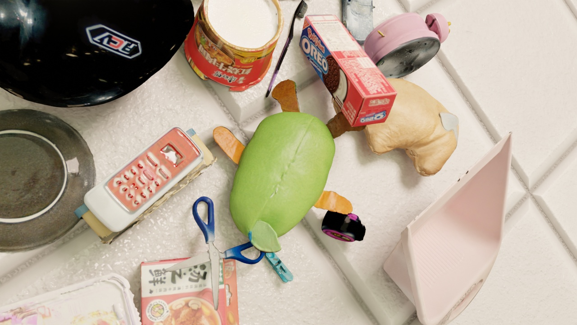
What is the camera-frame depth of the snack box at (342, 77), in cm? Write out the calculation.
Edge pixels: (312, 15), (382, 123)
Physical size across the line of sight ≈ 19.0 cm
Apparent size = √((382 - 312)² + (123 - 15)²) = 129 px
Focal length ≈ 410 px
Depth = focal length × physical size / apparent size = 410 × 19.0 / 129 = 60.4 cm
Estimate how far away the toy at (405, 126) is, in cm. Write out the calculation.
Edge pixels: (365, 126), (444, 164)
Physical size across the line of sight ≈ 14.1 cm
Apparent size = √((444 - 365)² + (164 - 126)²) = 88 px
Depth = focal length × physical size / apparent size = 410 × 14.1 / 88 = 65.7 cm
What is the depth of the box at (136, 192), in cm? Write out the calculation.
Edge pixels: (88, 226), (202, 141)
Physical size across the line of sight ≈ 17.8 cm
Apparent size = √((202 - 88)² + (226 - 141)²) = 142 px
Depth = focal length × physical size / apparent size = 410 × 17.8 / 142 = 51.4 cm
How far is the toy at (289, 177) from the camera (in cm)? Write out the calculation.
Edge pixels: (280, 82), (280, 249)
Physical size across the line of sight ≈ 23.6 cm
Apparent size = 249 - 82 = 167 px
Depth = focal length × physical size / apparent size = 410 × 23.6 / 167 = 57.9 cm
